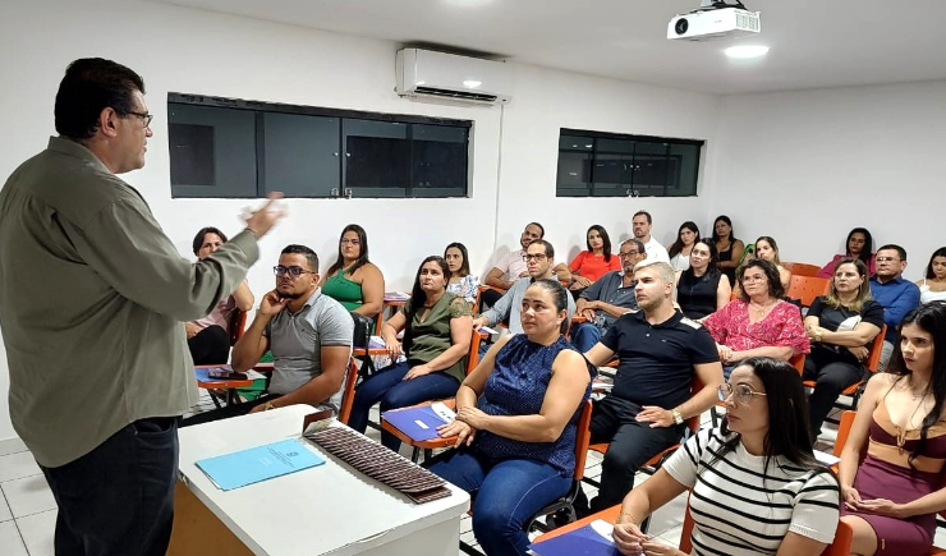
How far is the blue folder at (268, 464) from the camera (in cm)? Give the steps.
Edge pixels: (207, 477), (315, 451)
Physical size ≈ 29.2 cm
Size in pixels = √((315 − 207)² + (477 − 451)²) = 111 px
Focal length ≈ 650 px
Distance from the camera = focal length × physical size ÷ size in pixels = 650 × 29.2 ÷ 111 = 171.0 cm
